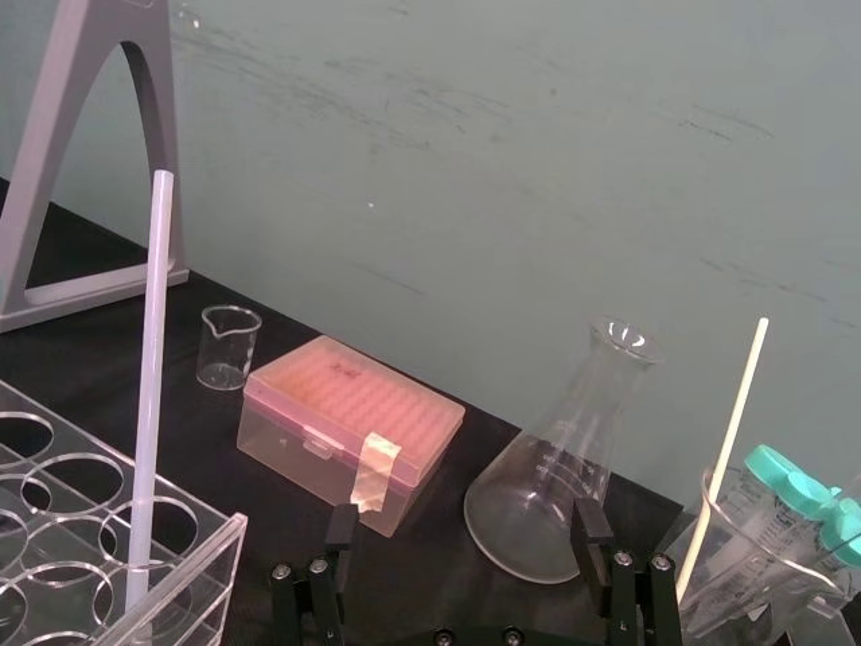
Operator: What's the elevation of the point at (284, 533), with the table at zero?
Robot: 0.0 inches
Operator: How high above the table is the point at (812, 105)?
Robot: 12.9 inches
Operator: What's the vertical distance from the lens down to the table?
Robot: 9.5 inches
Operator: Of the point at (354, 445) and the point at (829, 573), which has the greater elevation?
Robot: the point at (829, 573)
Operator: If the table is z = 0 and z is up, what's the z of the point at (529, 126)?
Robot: 8.5 inches
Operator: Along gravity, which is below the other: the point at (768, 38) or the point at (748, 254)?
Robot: the point at (748, 254)
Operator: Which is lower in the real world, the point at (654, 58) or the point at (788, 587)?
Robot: the point at (788, 587)
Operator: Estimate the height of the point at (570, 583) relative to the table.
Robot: 0.0 inches
